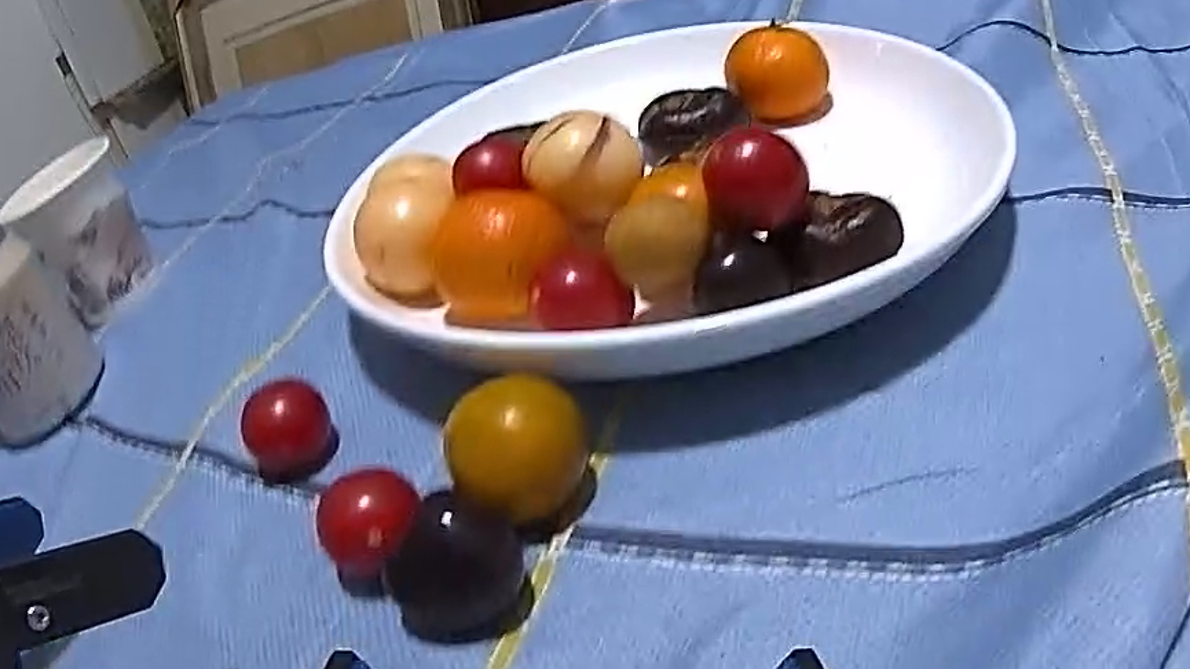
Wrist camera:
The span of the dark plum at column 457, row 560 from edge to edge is 3.1 centimeters.
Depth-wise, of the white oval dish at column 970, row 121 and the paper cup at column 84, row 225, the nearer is the white oval dish.
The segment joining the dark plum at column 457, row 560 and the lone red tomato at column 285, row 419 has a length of 9.5 centimeters.
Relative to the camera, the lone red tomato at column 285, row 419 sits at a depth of 24.9 centimeters.
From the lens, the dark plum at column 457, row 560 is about 18.7 centimeters away.
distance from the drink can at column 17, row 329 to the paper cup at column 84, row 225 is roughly 8.3 centimeters
